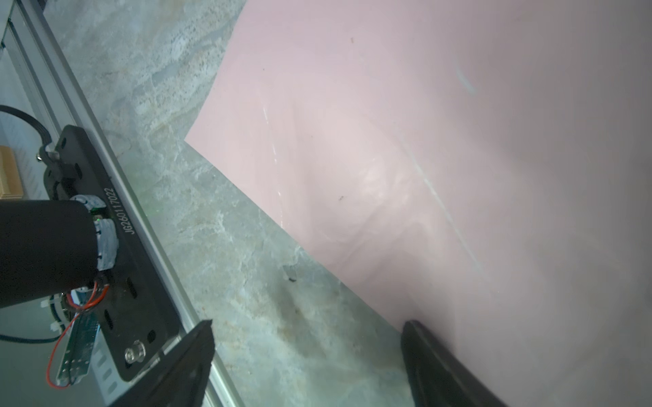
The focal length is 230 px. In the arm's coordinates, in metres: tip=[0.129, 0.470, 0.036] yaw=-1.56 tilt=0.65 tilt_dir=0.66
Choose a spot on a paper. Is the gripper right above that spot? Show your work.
Paper: at (423, 141)
Where the gripper would land: (324, 314)
Error right in the image ≈ 0.045 m
Error up in the image ≈ 0.075 m
Image right, in the arm's axes = (cos(yaw), sin(yaw)) = (cos(-1.56), sin(-1.56)) = (0.011, -1.000)
Image up, in the arm's axes = (-sin(yaw), cos(yaw)) = (1.000, 0.011)
Move = error right · image right + error up · image up = 0.045 · (0.011, -1.000) + 0.075 · (1.000, 0.011) = (0.075, -0.044) m
Target = tip + move = (0.129, 0.470) + (0.075, -0.044) = (0.204, 0.426) m
Length of the move = √(0.075² + (-0.044)²) = 0.087 m
Lined up (within 0.02 m)? 0.087 ≥ 0.02, so no
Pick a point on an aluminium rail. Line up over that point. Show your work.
Aluminium rail: at (102, 142)
Where the gripper would land: (324, 314)
Error right in the image ≈ -0.194 m
Error up in the image ≈ 0.102 m
Image right, in the arm's axes = (cos(yaw), sin(yaw)) = (cos(-1.56), sin(-1.56)) = (0.011, -1.000)
Image up, in the arm's axes = (-sin(yaw), cos(yaw)) = (1.000, 0.011)
Move = error right · image right + error up · image up = -0.194 · (0.011, -1.000) + 0.102 · (1.000, 0.011) = (0.100, 0.195) m
Target = tip + move = (0.129, 0.470) + (0.100, 0.195) = (0.229, 0.665) m
Length of the move = √(0.100² + 0.195²) = 0.219 m
Lined up to begin with (within 0.02 m)? 0.219 ≥ 0.02, so no
